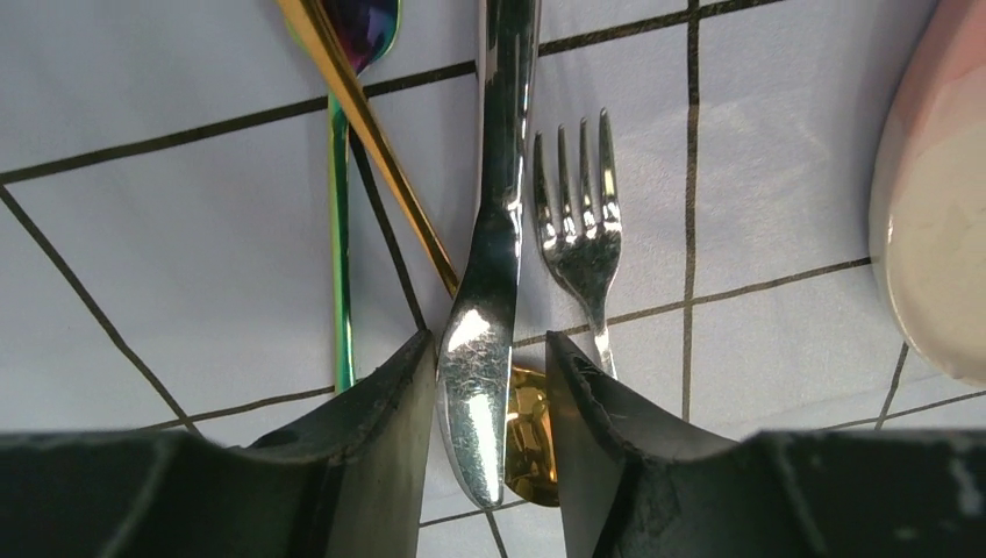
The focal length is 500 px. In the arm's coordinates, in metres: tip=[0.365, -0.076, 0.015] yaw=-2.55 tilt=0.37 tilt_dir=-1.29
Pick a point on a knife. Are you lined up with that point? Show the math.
Knife: at (473, 349)
Going straight down, the gripper lands at: (490, 340)
Offset right in the picture ≈ -0.005 m
Offset up in the picture ≈ 0.005 m
Picture right, in the arm's axes = (cos(yaw), sin(yaw)) = (cos(-2.55), sin(-2.55)) = (-0.830, -0.558)
Picture up, in the arm's axes = (-sin(yaw), cos(yaw)) = (0.558, -0.830)
Move = offset right * picture right + offset up * picture up = -0.005 * (-0.830, -0.558) + 0.005 * (0.558, -0.830) = (0.007, -0.001) m
Target = tip + move = (0.365, -0.076) + (0.007, -0.001) = (0.372, -0.077) m
Length of the move = sqrt(0.007^2 + (-0.001)^2) = 0.007 m
Lined up (within 0.02 m)? 0.007 < 0.02, so yes
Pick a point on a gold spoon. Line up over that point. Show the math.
Gold spoon: at (531, 471)
Going straight down, the gripper lands at: (490, 340)
Offset right in the picture ≈ 0.013 m
Offset up in the picture ≈ -0.051 m
Picture right, in the arm's axes = (cos(yaw), sin(yaw)) = (cos(-2.55), sin(-2.55)) = (-0.830, -0.558)
Picture up, in the arm's axes = (-sin(yaw), cos(yaw)) = (0.558, -0.830)
Move = offset right * picture right + offset up * picture up = 0.013 * (-0.830, -0.558) + (-0.051) * (0.558, -0.830) = (-0.039, 0.035) m
Target = tip + move = (0.365, -0.076) + (-0.039, 0.035) = (0.326, -0.041) m
Length of the move = sqrt((-0.039)^2 + 0.035^2) = 0.052 m
Lined up before moving (within 0.02 m)? 0.052 >= 0.02, so no
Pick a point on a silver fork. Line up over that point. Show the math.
Silver fork: at (580, 247)
Going straight down, the gripper lands at: (490, 340)
Offset right in the picture ≈ 0.025 m
Offset up in the picture ≈ 0.029 m
Picture right, in the arm's axes = (cos(yaw), sin(yaw)) = (cos(-2.55), sin(-2.55)) = (-0.830, -0.558)
Picture up, in the arm's axes = (-sin(yaw), cos(yaw)) = (0.558, -0.830)
Move = offset right * picture right + offset up * picture up = 0.025 * (-0.830, -0.558) + 0.029 * (0.558, -0.830) = (-0.005, -0.038) m
Target = tip + move = (0.365, -0.076) + (-0.005, -0.038) = (0.360, -0.114) m
Length of the move = sqrt((-0.005)^2 + (-0.038)^2) = 0.038 m
Lined up before moving (within 0.02 m)? 0.038 >= 0.02, so no
